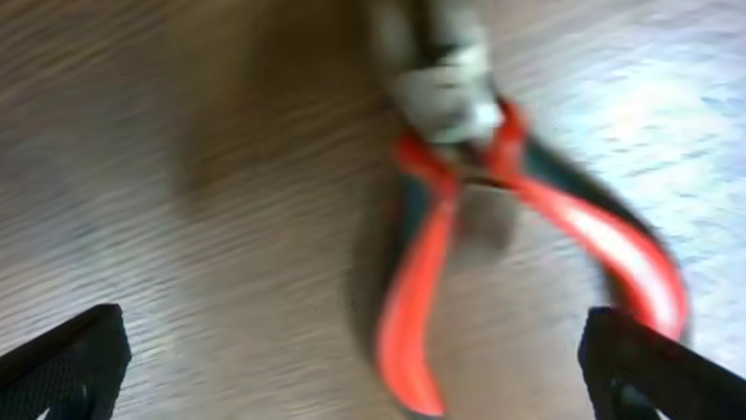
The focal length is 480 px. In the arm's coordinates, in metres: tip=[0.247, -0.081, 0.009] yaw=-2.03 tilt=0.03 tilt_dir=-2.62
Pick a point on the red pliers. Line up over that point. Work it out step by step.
Red pliers: pixel (520, 166)
Going straight down, the gripper lands at: (346, 263)
Offset right in the image ≈ 0.033 m
Offset up in the image ≈ 0.031 m
Image right, in the arm's axes = (cos(yaw), sin(yaw)) = (cos(-2.03), sin(-2.03)) = (-0.443, -0.896)
Image up, in the arm's axes = (-sin(yaw), cos(yaw)) = (0.896, -0.443)
Move = offset right · image right + offset up · image up = 0.033 · (-0.443, -0.896) + 0.031 · (0.896, -0.443) = (0.013, -0.043) m
Target = tip + move = (0.247, -0.081) + (0.013, -0.043) = (0.260, -0.124) m
Distance to move = √(0.013² + (-0.043)²) = 0.045 m
Lined up before the move (within 0.02 m)? 0.045 ≥ 0.02, so no
